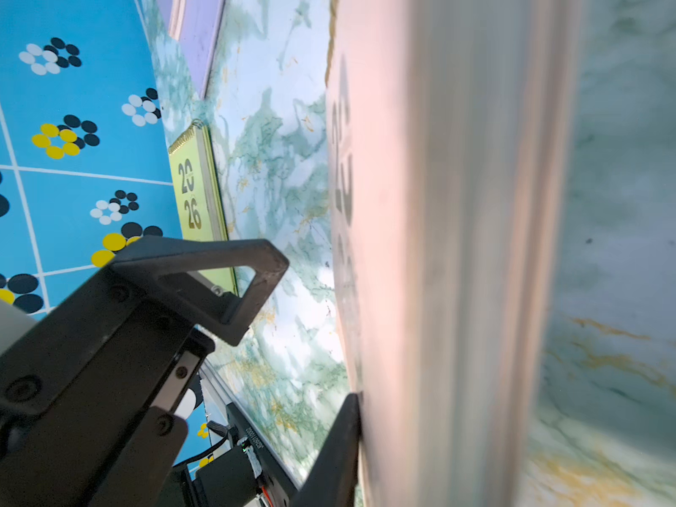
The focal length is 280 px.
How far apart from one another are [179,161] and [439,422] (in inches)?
17.68

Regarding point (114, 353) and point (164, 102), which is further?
point (164, 102)

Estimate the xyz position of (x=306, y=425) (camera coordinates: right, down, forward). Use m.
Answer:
(-0.026, 0.149, 0.273)

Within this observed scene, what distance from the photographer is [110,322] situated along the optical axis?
0.137 m

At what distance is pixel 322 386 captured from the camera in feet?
0.781

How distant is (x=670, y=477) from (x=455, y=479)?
0.233ft

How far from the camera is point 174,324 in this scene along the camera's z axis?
16.3 centimetres

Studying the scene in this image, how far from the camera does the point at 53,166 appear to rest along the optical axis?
493 millimetres

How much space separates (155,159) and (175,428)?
21.18 inches

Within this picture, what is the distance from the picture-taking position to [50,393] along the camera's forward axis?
0.116 metres

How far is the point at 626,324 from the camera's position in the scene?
7.3 cm

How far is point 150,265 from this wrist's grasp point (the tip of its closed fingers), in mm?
114

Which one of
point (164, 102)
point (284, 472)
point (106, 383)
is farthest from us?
point (164, 102)

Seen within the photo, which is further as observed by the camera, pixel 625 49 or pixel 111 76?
pixel 111 76

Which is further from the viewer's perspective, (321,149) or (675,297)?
(321,149)

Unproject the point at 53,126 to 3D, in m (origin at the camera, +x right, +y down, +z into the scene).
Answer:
(-0.411, -0.175, 0.487)

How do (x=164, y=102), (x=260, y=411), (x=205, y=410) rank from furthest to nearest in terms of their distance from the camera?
(x=205, y=410), (x=164, y=102), (x=260, y=411)

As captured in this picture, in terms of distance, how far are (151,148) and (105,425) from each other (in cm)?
53.9

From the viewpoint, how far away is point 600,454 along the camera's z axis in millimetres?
84

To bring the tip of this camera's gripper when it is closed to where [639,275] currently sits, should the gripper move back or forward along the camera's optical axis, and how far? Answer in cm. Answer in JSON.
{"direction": "back", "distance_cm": 2.5}

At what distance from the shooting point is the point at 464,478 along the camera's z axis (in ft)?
0.251

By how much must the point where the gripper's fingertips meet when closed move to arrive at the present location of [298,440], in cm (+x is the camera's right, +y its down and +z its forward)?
(-5.1, 12.3, 19.8)

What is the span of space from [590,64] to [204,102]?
0.370 m

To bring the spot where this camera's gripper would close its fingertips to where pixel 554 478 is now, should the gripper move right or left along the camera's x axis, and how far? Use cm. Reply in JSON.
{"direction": "right", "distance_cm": 6.6}

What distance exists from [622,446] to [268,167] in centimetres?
25.4

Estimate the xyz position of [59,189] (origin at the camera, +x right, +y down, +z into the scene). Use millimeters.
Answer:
(-413, -92, 499)

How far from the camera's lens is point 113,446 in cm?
12.6
